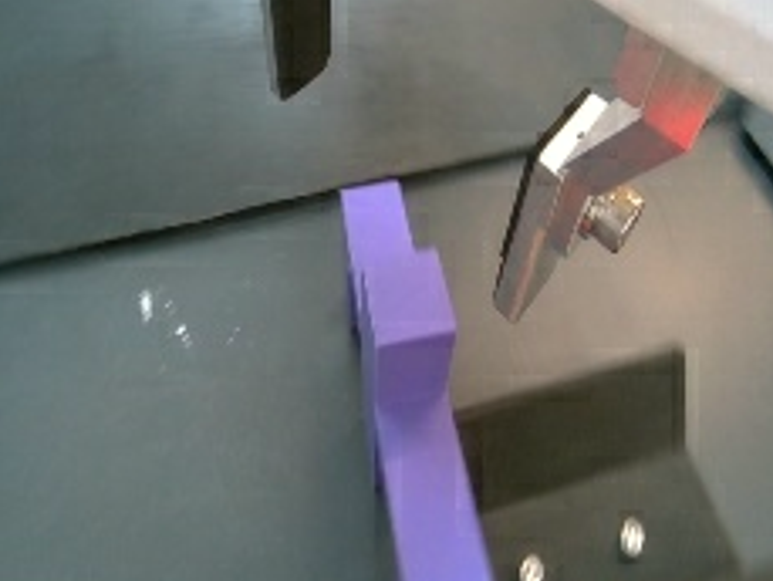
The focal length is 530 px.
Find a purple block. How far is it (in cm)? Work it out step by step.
Pixel: (403, 305)
Opposite edges: (372, 428), (449, 417)
Size in pixels = sqrt((449 - 372)^2 + (428 - 417)^2) = 78 px
True size: about 3.1 cm
Depth = focal length * true size / size in pixels = 530 * 3.1 / 78 = 21.1 cm
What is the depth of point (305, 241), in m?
0.344
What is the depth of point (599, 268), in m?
0.330
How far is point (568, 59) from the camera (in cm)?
36.8
